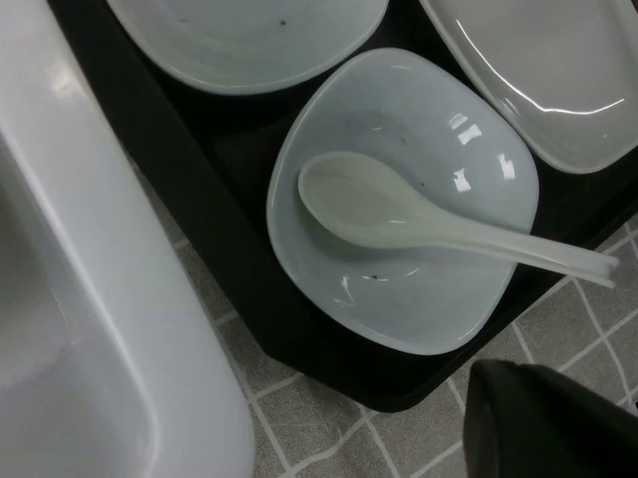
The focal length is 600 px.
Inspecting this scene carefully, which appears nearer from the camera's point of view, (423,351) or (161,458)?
(161,458)

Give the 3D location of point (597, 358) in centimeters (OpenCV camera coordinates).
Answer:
(15.5, 6.7, 34.4)

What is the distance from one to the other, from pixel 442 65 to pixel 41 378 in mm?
240

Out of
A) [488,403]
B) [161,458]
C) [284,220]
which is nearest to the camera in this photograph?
[488,403]

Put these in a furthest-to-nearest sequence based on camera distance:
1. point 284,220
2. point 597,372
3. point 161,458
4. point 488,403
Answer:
point 597,372, point 284,220, point 161,458, point 488,403

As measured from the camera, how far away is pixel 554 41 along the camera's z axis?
33.9 centimetres

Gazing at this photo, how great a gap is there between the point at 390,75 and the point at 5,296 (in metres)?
0.193

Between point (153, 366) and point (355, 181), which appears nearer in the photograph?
point (153, 366)

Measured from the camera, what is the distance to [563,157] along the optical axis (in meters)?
0.318

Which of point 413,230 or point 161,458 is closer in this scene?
point 161,458

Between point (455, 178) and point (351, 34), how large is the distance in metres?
0.089

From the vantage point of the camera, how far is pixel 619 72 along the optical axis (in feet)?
1.157

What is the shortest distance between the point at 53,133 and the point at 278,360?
0.159 m

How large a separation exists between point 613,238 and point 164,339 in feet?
1.005

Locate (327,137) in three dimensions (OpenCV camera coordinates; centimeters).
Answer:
(0.4, -4.7, 27.9)

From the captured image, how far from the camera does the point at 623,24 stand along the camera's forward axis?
356 millimetres

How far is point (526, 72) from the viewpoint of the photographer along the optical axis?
33.0 cm

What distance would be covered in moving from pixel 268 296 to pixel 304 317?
0.019 metres

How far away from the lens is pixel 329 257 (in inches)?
10.98

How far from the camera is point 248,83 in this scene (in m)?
0.251

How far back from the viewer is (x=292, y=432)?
278mm

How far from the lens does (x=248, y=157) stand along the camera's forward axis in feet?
0.912

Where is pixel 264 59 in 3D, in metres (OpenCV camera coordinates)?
(-0.024, -0.080, 0.268)
